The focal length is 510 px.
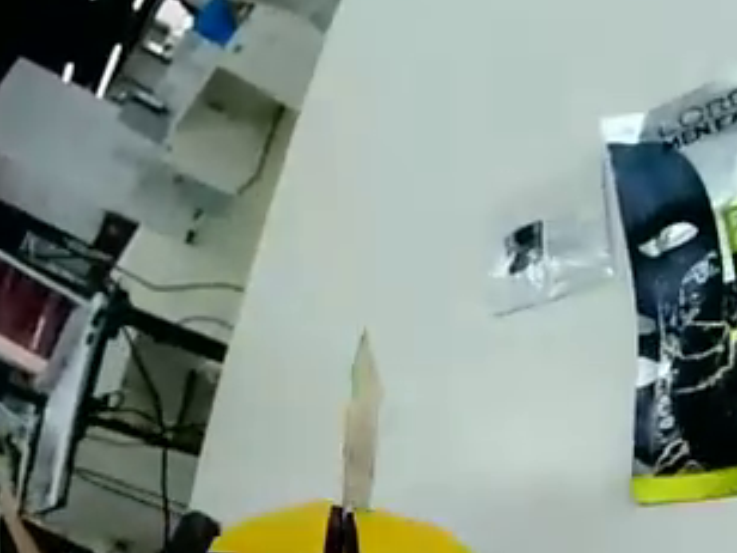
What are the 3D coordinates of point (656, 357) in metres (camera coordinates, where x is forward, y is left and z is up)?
(0.152, -0.099, -0.028)

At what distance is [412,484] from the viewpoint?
22.5cm

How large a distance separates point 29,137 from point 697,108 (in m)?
4.64

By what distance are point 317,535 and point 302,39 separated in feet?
8.31

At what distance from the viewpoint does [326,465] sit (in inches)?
11.25

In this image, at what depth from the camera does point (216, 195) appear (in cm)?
407.8

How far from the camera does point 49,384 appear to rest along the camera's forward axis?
2.172 feet

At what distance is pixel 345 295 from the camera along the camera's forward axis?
0.35 metres

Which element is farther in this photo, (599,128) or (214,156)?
(214,156)

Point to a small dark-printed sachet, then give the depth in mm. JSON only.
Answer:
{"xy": [522, 257], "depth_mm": 232}

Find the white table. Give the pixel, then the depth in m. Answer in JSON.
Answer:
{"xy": [539, 130], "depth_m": 0.257}

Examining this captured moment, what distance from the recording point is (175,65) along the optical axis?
280.0 centimetres

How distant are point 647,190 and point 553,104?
3.80 inches

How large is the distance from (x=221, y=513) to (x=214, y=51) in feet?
9.28

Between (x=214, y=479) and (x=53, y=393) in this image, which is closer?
(x=214, y=479)

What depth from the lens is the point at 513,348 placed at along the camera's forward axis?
0.21m

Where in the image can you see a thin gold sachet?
(360,417)

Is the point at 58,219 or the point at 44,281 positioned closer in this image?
the point at 44,281

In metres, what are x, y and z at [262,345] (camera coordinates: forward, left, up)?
(0.431, 0.092, -0.061)

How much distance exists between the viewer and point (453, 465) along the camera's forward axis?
21.2 centimetres
